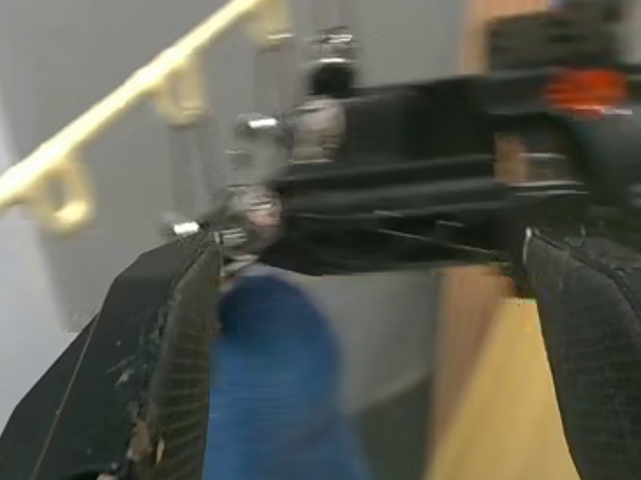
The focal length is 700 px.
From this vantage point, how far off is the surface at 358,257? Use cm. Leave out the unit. 13.6
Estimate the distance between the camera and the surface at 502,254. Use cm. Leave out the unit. 12.8
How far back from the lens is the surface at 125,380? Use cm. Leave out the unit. 6.7
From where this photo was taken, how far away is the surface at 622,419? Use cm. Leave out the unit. 7.3
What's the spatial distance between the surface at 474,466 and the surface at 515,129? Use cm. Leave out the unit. 29.0
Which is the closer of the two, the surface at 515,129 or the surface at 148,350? surface at 148,350
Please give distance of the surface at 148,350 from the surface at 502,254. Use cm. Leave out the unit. 7.8
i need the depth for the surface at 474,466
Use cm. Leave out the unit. 37.5
